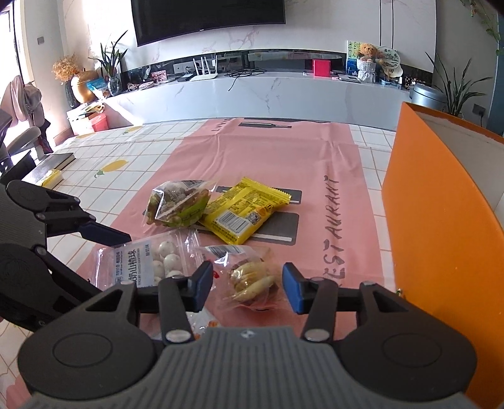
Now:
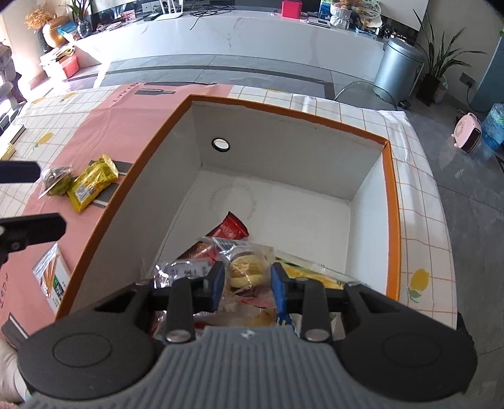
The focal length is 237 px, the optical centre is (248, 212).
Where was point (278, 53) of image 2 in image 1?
[316, 113]
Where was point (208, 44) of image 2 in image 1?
[246, 107]
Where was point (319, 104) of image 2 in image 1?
hidden
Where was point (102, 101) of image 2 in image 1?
[193, 131]
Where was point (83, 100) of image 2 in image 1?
[160, 131]
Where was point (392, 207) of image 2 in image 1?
out of view
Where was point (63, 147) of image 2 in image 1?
[154, 173]
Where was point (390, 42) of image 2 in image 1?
[416, 89]
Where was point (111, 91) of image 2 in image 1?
[200, 124]
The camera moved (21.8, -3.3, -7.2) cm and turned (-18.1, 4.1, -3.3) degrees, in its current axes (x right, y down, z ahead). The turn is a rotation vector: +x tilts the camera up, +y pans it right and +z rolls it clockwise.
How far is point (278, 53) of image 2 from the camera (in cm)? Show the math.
Same point in image 1: (316, 113)
Lens distortion: too large to triangulate
Depth ≈ 131.8 cm
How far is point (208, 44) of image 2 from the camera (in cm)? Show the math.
Same point in image 1: (246, 107)
Lens distortion: too large to triangulate
Depth ≈ 133.2 cm
